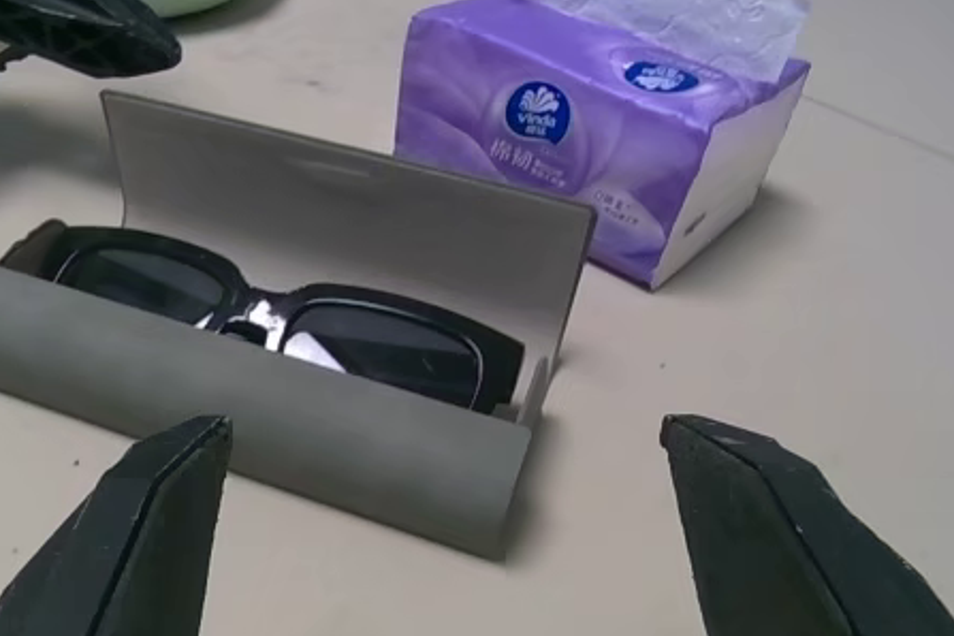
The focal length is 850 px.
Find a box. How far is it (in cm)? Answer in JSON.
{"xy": [532, 97], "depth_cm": 28.5}
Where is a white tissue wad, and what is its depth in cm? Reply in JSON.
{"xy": [733, 22], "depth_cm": 27.9}
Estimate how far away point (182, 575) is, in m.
0.103
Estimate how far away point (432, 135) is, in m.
0.320
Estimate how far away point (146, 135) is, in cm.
26.4
